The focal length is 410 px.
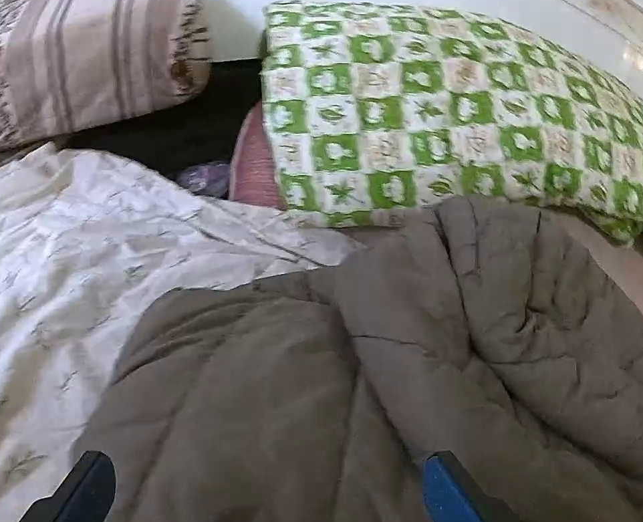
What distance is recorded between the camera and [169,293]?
24.6 centimetres

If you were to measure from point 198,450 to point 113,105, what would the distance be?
44.2cm

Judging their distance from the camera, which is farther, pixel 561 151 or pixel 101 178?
pixel 101 178

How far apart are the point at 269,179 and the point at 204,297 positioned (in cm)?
23.3

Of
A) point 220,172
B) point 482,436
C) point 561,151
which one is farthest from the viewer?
point 220,172

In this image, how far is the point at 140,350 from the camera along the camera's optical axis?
0.197 metres

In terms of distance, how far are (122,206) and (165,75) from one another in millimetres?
164

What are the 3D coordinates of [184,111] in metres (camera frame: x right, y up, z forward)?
(-0.171, 0.202, 0.496)

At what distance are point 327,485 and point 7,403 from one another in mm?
201

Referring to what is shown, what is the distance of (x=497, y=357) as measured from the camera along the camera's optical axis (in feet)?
0.616

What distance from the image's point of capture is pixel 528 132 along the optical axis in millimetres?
363

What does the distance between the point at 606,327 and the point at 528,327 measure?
0.174 ft

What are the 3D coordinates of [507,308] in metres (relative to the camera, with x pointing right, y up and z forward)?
(0.098, -0.021, 0.199)

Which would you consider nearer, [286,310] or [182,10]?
[286,310]

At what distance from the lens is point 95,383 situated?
0.228 m

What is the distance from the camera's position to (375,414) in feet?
0.547

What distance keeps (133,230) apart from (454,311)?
0.322 metres

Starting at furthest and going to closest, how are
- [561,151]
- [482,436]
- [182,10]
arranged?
[182,10] > [561,151] > [482,436]

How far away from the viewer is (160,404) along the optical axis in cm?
16.3

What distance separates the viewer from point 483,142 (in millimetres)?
375

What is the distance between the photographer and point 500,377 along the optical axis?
185 millimetres

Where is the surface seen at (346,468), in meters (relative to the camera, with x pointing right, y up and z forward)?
(0.011, -0.077, 0.140)

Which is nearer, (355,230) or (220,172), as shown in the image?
(355,230)
